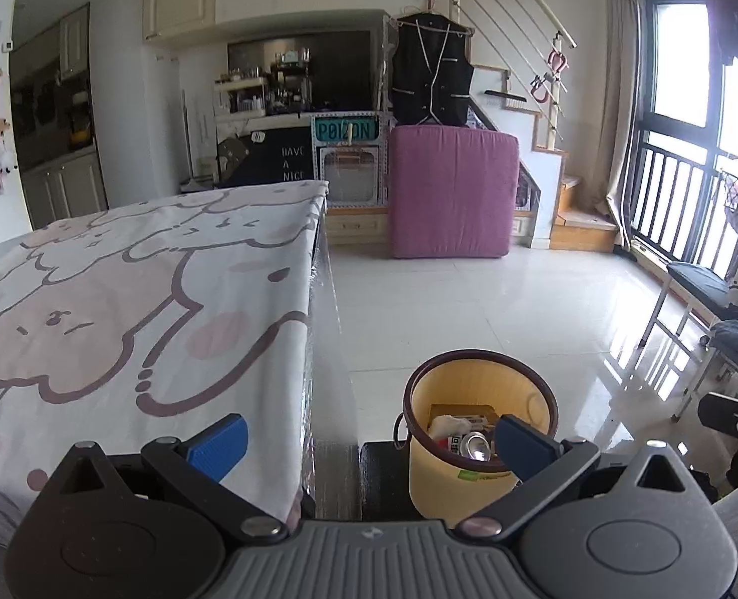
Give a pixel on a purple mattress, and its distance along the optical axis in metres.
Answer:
(451,190), 1.998 metres

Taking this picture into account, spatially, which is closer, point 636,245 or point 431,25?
point 431,25

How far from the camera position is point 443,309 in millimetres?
1730

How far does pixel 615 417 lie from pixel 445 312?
0.885m

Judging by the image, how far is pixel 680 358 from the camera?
4.454 ft

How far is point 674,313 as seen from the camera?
5.643ft

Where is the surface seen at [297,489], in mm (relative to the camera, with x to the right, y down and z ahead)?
(-35, 90, 162)

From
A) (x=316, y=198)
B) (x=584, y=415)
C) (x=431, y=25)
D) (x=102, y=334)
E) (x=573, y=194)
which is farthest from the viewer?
(x=573, y=194)

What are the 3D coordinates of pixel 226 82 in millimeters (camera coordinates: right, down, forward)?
(-882, -1363, 1941)

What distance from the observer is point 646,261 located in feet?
7.219

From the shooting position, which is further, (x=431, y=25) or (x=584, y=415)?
(x=431, y=25)

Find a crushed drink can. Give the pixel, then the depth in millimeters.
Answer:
(477, 447), 522 millimeters

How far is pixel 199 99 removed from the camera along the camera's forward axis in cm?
226.3

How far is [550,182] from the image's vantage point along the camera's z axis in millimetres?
2192

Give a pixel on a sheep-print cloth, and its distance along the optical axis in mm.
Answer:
(121,284), 365 mm

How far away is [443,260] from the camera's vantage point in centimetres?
219.4

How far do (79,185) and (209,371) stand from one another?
285.7cm

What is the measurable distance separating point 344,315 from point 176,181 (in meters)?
1.709

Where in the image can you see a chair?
(707, 289)

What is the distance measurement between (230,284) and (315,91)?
239.4 cm

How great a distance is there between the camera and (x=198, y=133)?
2377mm

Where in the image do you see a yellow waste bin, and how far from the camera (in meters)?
(441,470), 0.491 meters
